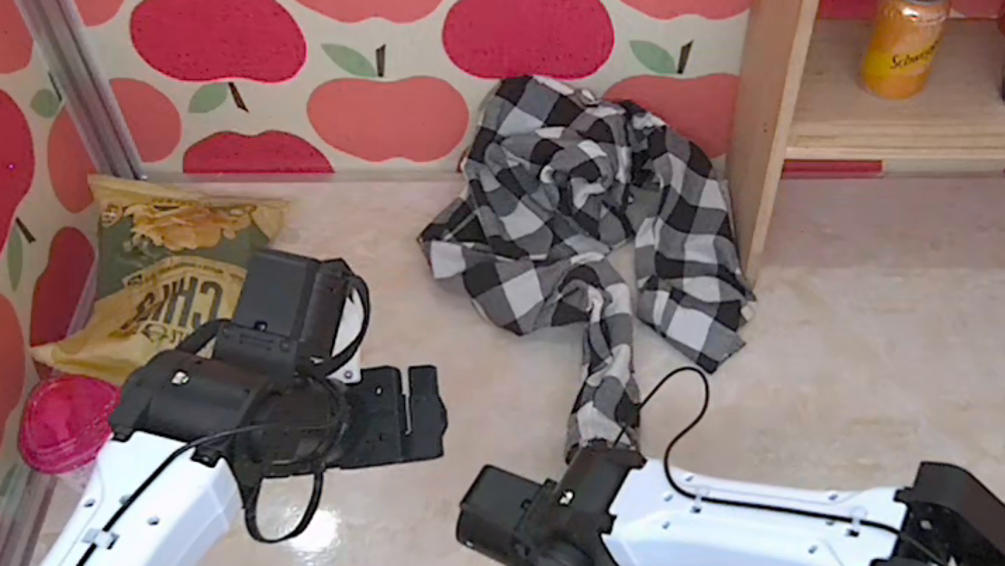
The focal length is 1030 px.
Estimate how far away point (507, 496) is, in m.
0.725
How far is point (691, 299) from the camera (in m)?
1.099
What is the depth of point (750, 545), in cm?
56.5
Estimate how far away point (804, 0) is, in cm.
83.9
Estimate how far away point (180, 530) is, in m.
0.493
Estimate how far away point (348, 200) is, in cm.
122.0
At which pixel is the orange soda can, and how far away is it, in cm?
(908, 14), 93.3 cm
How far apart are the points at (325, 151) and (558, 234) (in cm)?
31.7
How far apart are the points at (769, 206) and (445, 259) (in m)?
0.345
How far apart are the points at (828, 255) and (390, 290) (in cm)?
49.2
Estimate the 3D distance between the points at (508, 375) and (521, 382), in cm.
1.7
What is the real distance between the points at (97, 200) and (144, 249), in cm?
11.0
